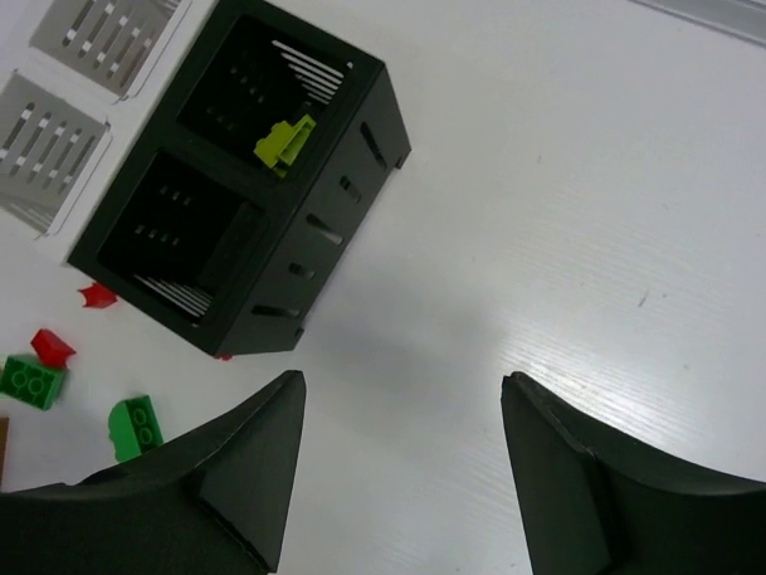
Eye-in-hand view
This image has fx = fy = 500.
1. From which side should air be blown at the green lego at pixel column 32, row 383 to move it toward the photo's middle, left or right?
Left.
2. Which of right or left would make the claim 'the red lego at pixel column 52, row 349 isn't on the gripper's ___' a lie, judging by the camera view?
Left.
